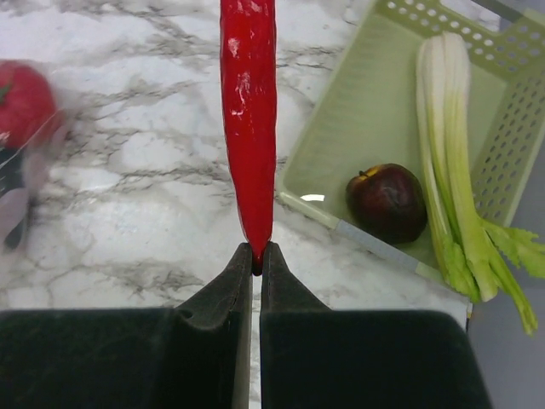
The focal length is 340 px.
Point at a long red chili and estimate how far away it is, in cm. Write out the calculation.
Location: (247, 20)
Edge pixels: (226, 137), (275, 136)
Span in pixels = sqrt((275 - 226)^2 + (137 - 136)^2) = 49 px
Actual span ≈ 2.5 cm
Depth = focal length * actual span / span in pixels = 340 * 2.5 / 49 = 17.3 cm
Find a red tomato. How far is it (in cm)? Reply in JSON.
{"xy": [27, 100], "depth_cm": 30.4}
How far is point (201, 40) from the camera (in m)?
0.39
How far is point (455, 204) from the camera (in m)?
0.30
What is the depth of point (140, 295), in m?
0.35
